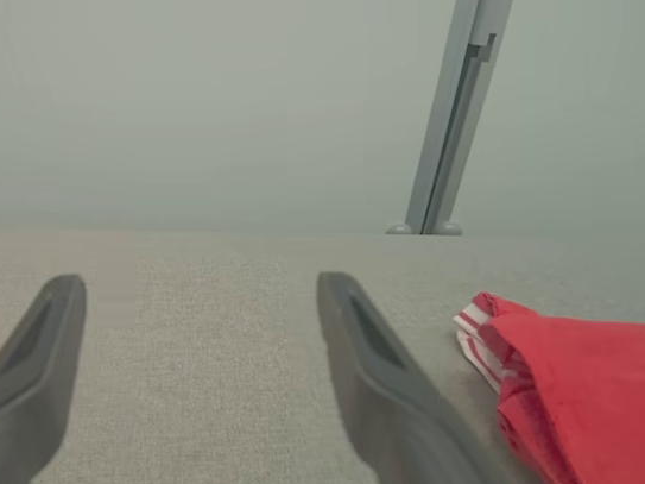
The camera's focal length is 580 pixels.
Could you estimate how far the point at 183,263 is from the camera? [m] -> 0.439 m
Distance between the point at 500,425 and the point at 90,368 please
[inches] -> 8.6 in
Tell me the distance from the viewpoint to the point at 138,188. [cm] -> 73.9 cm
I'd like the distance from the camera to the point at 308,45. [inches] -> 28.2 in
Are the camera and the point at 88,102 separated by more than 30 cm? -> yes
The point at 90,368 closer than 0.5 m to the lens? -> yes
